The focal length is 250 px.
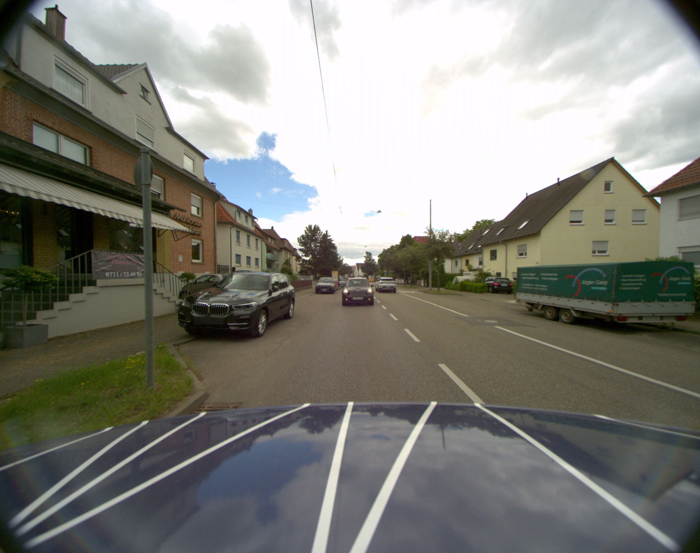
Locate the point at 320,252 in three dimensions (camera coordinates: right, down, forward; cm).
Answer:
(-609, -535, 4860)

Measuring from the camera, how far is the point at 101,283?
6789 mm

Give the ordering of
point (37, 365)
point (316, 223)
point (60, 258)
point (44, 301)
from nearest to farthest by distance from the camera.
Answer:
point (37, 365) < point (44, 301) < point (60, 258) < point (316, 223)

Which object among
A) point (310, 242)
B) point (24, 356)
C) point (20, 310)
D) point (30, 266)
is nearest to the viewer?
point (24, 356)

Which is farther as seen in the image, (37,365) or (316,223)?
(316,223)

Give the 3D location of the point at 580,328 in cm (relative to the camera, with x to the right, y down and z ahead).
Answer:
(797, 170, 854)

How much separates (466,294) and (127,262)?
78.5ft

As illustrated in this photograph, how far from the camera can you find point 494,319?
33.1ft

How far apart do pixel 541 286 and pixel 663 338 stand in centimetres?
326

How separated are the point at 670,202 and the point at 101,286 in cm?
2773

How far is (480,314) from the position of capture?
38.0 ft

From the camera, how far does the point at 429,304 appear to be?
15.1 meters

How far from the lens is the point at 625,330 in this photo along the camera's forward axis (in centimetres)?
814

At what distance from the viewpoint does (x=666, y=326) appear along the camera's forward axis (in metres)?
6.94

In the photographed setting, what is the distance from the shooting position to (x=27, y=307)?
17.1ft

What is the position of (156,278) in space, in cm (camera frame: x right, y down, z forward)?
(-826, -3, 1043)

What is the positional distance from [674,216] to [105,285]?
27.6 metres

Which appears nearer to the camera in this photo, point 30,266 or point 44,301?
point 44,301

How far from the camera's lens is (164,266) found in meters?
10.9

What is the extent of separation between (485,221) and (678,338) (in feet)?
231

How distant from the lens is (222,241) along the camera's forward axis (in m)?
26.7

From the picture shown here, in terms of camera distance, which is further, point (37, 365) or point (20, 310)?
point (20, 310)

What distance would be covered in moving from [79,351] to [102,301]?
2.17m
